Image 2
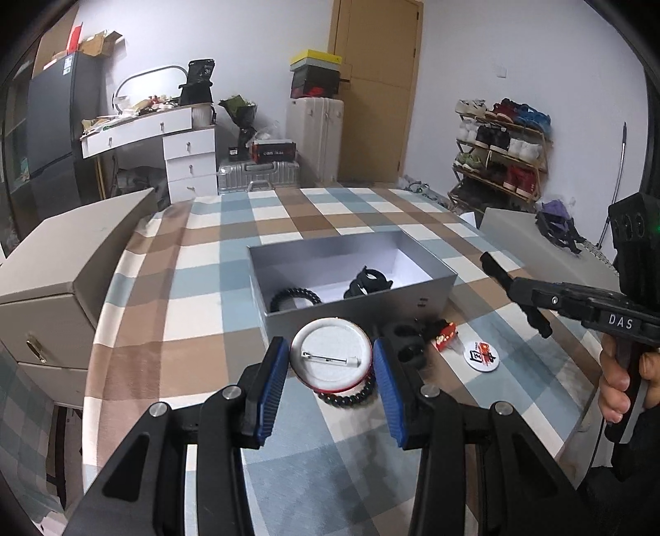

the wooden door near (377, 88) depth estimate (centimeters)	176.1
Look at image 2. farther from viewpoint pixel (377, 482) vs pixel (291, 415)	pixel (291, 415)
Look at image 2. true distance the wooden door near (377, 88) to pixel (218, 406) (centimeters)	249.2
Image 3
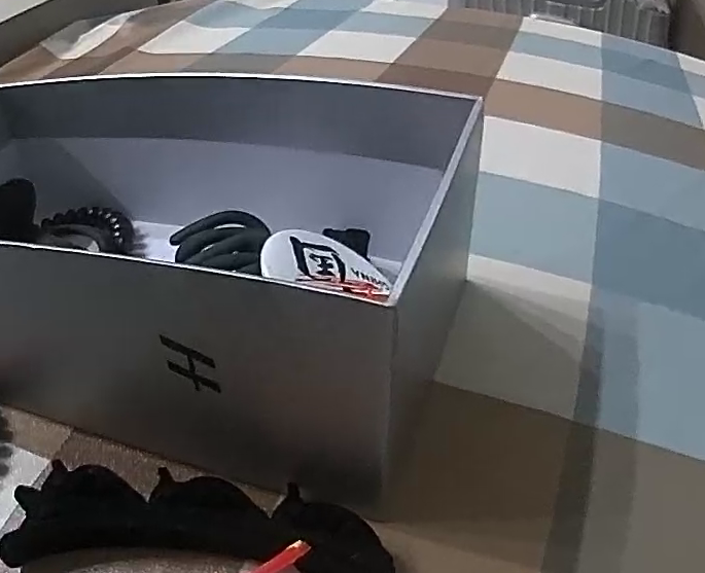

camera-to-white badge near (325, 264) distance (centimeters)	14.6
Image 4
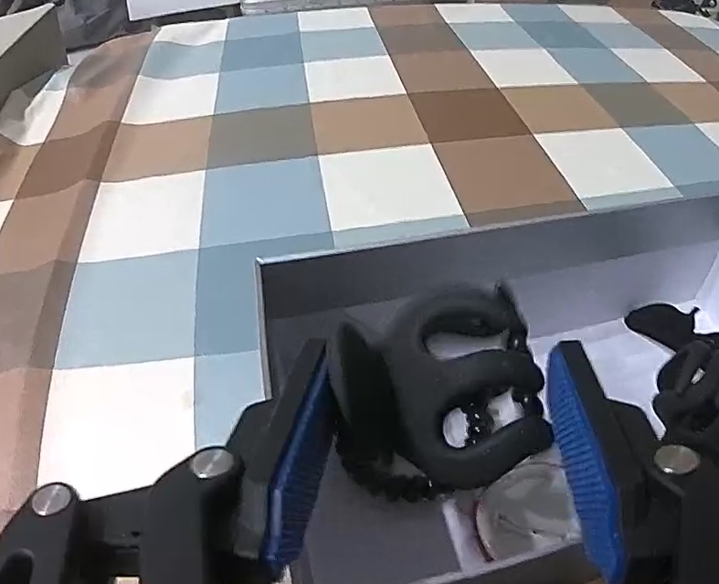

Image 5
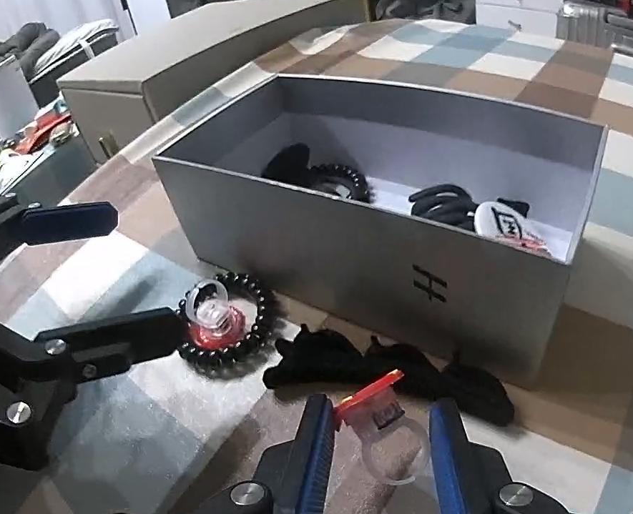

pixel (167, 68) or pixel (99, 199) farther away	pixel (167, 68)
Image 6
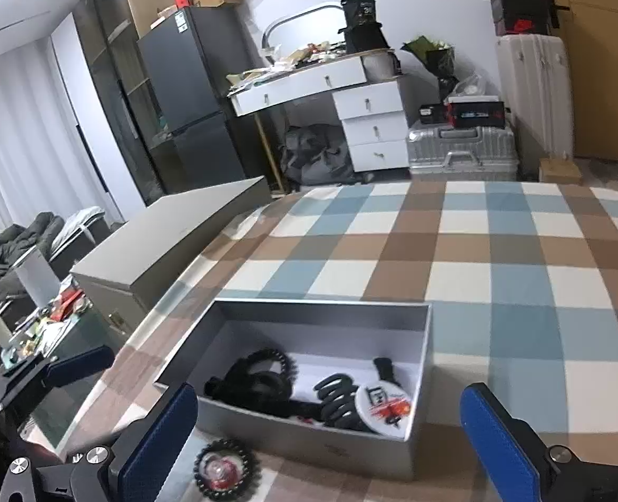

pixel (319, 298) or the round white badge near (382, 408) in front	round white badge near (382, 408)
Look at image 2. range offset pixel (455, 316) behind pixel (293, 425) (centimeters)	11.1
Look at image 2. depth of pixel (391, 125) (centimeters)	202.8
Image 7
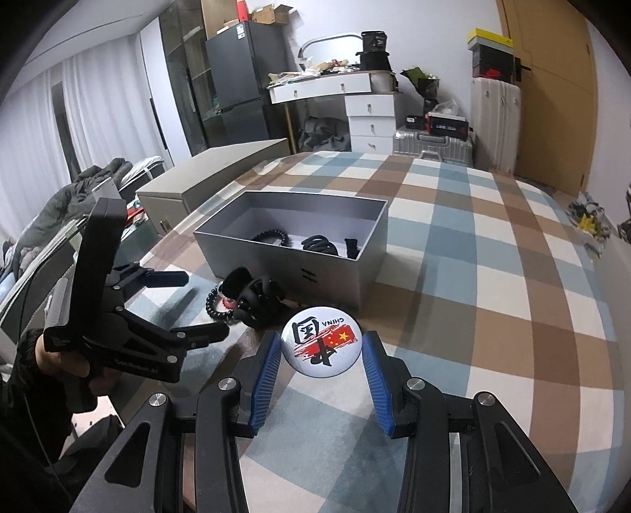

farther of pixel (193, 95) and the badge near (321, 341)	pixel (193, 95)
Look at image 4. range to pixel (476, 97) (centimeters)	34.9
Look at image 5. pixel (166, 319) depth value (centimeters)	14.4
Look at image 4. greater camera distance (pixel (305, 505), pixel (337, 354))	pixel (337, 354)
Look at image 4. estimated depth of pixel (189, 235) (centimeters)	26.4
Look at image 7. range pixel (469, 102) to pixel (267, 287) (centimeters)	202.7
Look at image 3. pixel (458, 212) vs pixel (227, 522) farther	pixel (458, 212)
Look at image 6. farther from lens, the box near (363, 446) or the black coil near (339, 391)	black coil
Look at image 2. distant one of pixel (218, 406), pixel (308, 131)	pixel (308, 131)
